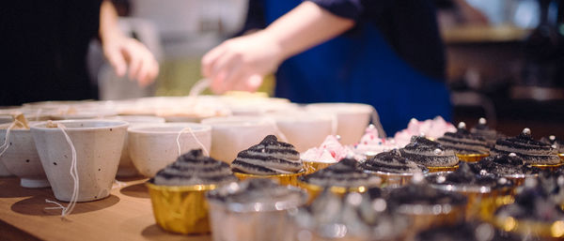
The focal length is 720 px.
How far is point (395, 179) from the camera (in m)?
0.66
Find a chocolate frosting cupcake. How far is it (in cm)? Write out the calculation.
Location: (258, 195)
Edges: (207, 194), (305, 196)
Size in pixels = √((305 − 207)² + (196 − 194)²) = 98 px
Physical size ≈ 7.4 cm
Depth = focal length × physical size / size in pixels = 720 × 7.4 / 98 = 54.4 cm
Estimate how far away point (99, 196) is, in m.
0.71
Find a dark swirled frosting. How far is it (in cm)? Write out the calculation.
Location: (469, 178)
Edges: (427, 176), (511, 183)
Size in pixels = √((511 − 427)² + (183 − 176)²) = 84 px
Physical size ≈ 7.1 cm
Depth = focal length × physical size / size in pixels = 720 × 7.1 / 84 = 60.9 cm
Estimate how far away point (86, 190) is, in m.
0.70
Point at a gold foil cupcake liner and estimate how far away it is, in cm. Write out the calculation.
Location: (334, 189)
Edges: (298, 186), (367, 189)
Size in pixels = √((367 − 298)² + (189 − 186)²) = 69 px
Physical size ≈ 5.6 cm
Depth = focal length × physical size / size in pixels = 720 × 5.6 / 69 = 58.4 cm
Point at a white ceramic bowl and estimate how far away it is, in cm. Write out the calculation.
Location: (88, 156)
Edges: (41, 159), (120, 152)
Size in pixels = √((120 − 41)² + (159 − 152)²) = 79 px
Physical size ≈ 7.6 cm
Depth = focal length × physical size / size in pixels = 720 × 7.6 / 79 = 69.3 cm
